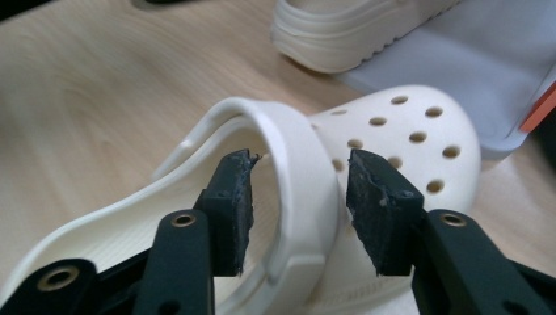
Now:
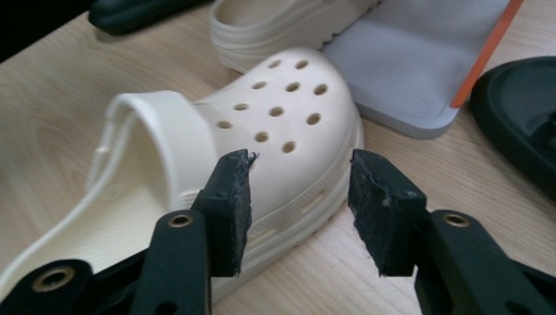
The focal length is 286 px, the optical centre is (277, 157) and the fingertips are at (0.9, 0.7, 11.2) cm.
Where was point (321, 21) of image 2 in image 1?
[390, 23]
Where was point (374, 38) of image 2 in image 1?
[435, 49]
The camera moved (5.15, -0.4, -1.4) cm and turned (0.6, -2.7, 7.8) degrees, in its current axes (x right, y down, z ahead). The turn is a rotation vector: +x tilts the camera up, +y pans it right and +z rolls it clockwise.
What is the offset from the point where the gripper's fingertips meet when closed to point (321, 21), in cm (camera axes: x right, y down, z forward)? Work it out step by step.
In image 1: (390, 23)
Lens distortion: small
Corrected for the turn = (390, 23) rotated by (-0.6, 2.7, -7.8) degrees = (386, 9)
Shift in x = 386 - 321 = 65 px
Pixels from centre = 386 - 277 = 109 px
Depth = (focal length * move right - pixels from centre * move ahead) / shift = (286 * 5.15 - 109 * (-1.4)) / 65 = (1472.9 - (-152.6)) / 65 = 1625.5 / 65 = 25.0 cm
Right of the camera = (x - centre x) * depth / focal length = (321 - 277) * 25.0 / 286 = 3.8 cm
Down from the camera = (y - centre y) * depth / focal length = (21 - 157) * 25.0 / 286 = -11.9 cm
Offset = (right, down, depth) - fingertips = (3.8, -11.9, 25.0) - (0.9, 0.7, 11.2) = (2.9, -12.6, 13.8) cm
Would the fingertips close on that exact spot? no
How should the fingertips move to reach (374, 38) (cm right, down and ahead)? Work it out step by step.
In image 1: (435, 49)
Lens distortion: small
Corrected for the turn = (435, 49) rotated by (-0.6, 2.7, -7.8) degrees = (436, 28)
Shift in x = 436 - 374 = 62 px
Pixels from centre = 436 - 277 = 159 px
Depth = (focal length * move right - pixels from centre * move ahead) / shift = (286 * 5.15 - 159 * (-1.4)) / 62 = (1472.9 - (-222.6)) / 62 = 1695.5 / 62 = 27.3 cm
Right of the camera = (x - centre x) * depth / focal length = (374 - 277) * 27.3 / 286 = 9.3 cm
Down from the camera = (y - centre y) * depth / focal length = (38 - 157) * 27.3 / 286 = -11.4 cm
Offset = (right, down, depth) - fingertips = (9.3, -11.4, 27.3) - (0.9, 0.7, 11.2) = (8.4, -12.1, 16.1) cm
Would the fingertips close on that exact spot? no
